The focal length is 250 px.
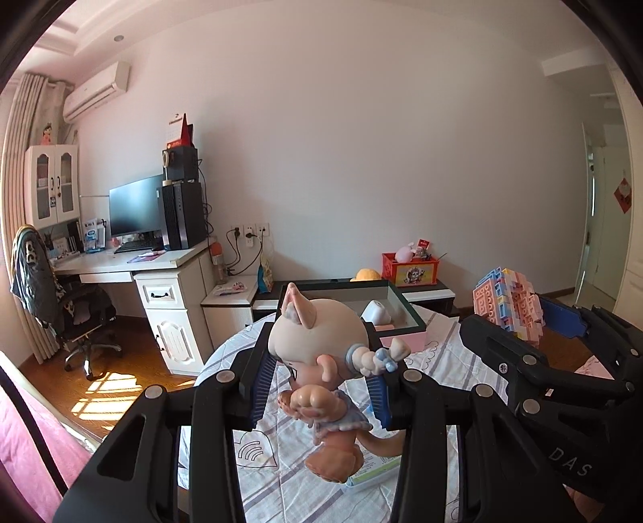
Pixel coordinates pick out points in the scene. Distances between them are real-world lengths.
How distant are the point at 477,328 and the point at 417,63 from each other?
77.76 inches

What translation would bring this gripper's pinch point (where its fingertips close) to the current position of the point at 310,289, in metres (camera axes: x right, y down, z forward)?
(-0.015, 0.026, 0.493)

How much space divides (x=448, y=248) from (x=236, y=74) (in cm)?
192.8

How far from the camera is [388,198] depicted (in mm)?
1512

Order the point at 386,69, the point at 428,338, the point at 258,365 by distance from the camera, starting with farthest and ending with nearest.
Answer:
1. the point at 386,69
2. the point at 428,338
3. the point at 258,365

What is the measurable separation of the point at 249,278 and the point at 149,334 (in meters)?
1.040

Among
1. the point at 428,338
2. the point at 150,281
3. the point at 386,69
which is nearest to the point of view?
the point at 428,338

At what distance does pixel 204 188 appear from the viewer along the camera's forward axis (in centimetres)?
144.8

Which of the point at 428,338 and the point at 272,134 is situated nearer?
the point at 428,338

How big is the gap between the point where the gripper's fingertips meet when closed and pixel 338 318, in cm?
4.2

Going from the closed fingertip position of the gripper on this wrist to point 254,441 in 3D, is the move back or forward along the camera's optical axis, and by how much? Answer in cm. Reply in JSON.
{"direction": "forward", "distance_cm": 12.4}

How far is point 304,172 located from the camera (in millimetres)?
1455

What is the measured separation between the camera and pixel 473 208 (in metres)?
1.536

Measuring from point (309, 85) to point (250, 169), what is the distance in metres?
0.690

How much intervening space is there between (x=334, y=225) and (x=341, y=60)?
116.3 centimetres

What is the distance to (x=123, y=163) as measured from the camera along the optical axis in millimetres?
1357

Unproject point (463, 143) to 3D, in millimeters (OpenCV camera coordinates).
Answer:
(1069, -881, 1403)

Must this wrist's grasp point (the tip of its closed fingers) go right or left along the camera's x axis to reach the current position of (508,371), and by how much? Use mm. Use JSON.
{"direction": "right", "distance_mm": 82}

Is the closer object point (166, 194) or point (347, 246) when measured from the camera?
point (166, 194)

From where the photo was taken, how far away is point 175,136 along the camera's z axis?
1113 millimetres

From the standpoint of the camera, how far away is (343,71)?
1.263m

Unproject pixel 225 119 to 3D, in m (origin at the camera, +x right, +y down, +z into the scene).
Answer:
(-0.589, -0.944, 1.332)

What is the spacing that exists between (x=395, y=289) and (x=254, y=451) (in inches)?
18.37

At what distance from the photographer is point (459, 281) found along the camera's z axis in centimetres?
169.5

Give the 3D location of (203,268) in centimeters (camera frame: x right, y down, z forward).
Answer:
(-65.8, 1.8, 134.7)

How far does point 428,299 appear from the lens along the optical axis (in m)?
1.301

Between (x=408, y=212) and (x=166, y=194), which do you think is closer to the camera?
(x=166, y=194)
